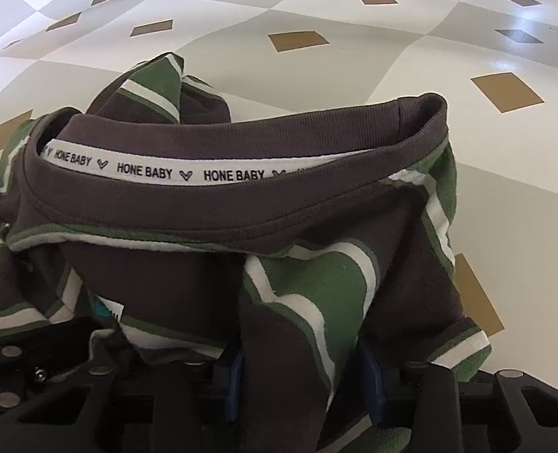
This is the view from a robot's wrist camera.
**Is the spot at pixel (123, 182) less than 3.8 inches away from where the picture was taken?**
No.

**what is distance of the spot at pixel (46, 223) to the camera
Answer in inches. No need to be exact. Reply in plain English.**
The camera is separated from the spot at pixel (46, 223) by 5 inches.

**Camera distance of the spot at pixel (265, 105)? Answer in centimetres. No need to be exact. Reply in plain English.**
The estimated depth of the spot at pixel (265, 105) from the camera is 28 centimetres.

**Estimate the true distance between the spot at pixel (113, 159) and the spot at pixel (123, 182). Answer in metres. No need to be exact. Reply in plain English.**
A straight line from the spot at pixel (113, 159) to the spot at pixel (123, 182) would be 0.01 metres long.

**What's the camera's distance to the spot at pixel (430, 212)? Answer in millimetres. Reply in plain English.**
The spot at pixel (430, 212) has a depth from the camera of 137 millimetres.

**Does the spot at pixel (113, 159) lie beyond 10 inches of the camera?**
No.

